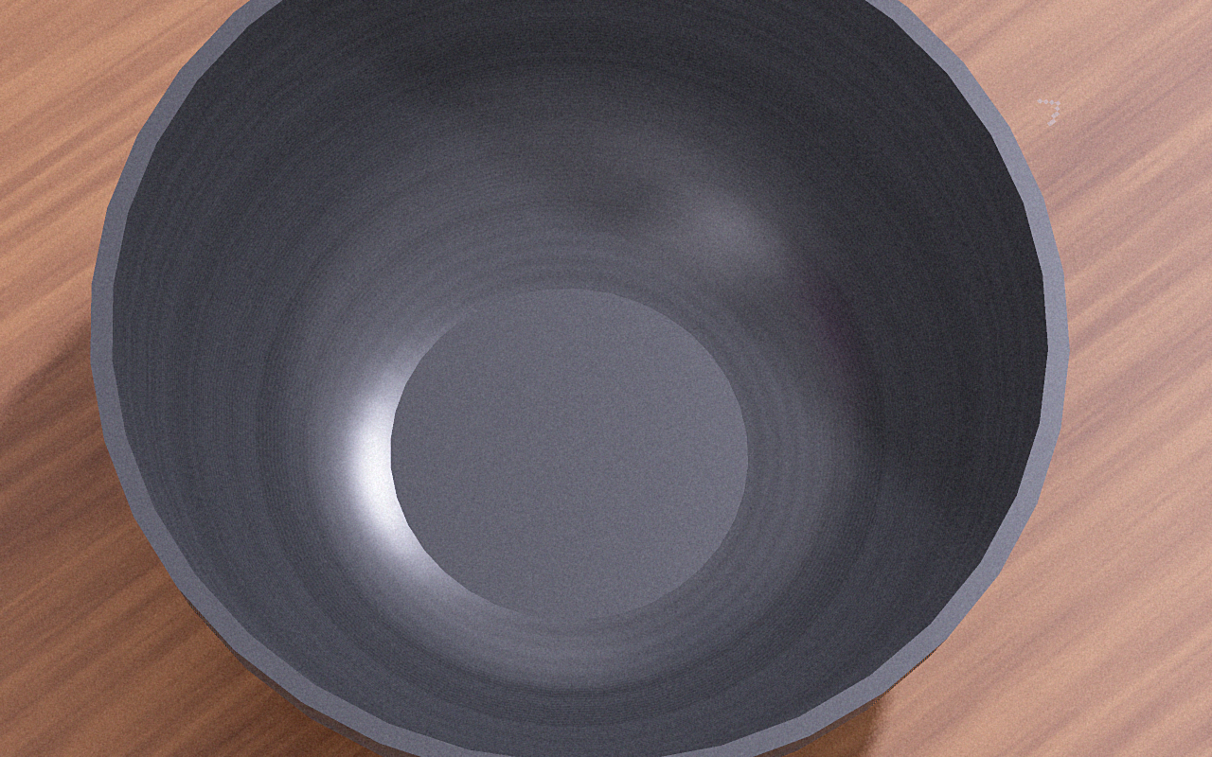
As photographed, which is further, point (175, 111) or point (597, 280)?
point (597, 280)

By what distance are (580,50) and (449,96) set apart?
0.82 inches

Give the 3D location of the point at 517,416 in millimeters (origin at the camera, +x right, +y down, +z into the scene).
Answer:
(-13, 6, 688)

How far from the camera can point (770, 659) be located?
26.18 inches

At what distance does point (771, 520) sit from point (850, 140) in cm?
5.7

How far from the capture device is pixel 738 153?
2.268ft

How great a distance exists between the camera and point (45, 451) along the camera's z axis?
687mm

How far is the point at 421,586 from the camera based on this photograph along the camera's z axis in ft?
2.218

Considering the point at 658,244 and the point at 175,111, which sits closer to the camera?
the point at 175,111

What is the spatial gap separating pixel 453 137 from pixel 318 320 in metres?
0.034

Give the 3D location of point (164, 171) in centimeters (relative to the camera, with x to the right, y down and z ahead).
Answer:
(-6.2, -2.9, 65.4)

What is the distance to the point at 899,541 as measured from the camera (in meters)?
0.667

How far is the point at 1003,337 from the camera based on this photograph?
2.166ft

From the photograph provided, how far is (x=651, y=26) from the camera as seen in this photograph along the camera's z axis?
68.4 centimetres

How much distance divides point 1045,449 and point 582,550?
7.9 centimetres

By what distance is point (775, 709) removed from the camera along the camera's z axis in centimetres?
65.0
